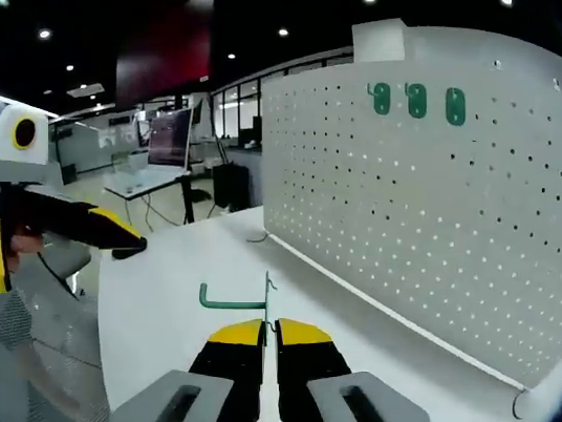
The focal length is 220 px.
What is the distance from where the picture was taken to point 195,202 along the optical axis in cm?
304.2

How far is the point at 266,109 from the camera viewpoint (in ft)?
1.486

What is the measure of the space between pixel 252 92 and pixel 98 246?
5793 mm

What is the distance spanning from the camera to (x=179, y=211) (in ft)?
8.837

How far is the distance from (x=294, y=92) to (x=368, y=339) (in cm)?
43.3

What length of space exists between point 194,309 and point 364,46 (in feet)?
10.092

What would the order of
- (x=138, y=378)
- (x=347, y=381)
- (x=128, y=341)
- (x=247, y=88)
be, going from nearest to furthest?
1. (x=347, y=381)
2. (x=138, y=378)
3. (x=128, y=341)
4. (x=247, y=88)

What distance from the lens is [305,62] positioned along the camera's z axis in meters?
3.594

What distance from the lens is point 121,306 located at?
289mm

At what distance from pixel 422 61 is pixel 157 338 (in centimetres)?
51.3

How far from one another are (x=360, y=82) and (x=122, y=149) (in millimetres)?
6530

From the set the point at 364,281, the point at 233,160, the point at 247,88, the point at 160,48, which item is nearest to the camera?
the point at 364,281

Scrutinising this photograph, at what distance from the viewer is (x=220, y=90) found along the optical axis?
580.6 centimetres

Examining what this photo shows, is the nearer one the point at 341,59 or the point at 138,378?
the point at 138,378

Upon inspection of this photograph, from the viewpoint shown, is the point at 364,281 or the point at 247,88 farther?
the point at 247,88

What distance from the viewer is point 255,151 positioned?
2494mm

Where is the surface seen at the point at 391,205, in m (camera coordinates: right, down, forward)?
(0.153, -0.009, 0.280)

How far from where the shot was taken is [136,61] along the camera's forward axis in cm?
58.9

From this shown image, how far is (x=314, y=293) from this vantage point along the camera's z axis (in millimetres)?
365

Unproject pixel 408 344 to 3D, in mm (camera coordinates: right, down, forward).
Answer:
(190, 193, 241)

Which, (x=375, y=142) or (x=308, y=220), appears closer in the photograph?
(x=375, y=142)

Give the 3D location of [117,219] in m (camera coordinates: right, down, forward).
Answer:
(-0.120, 0.006, 0.132)

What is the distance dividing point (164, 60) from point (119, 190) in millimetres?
476
